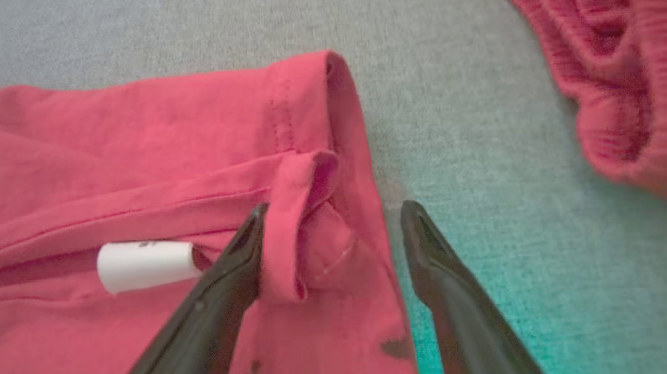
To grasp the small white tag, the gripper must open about 14 millimeters.
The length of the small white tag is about 28 millimeters.
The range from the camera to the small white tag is 88 millimeters.
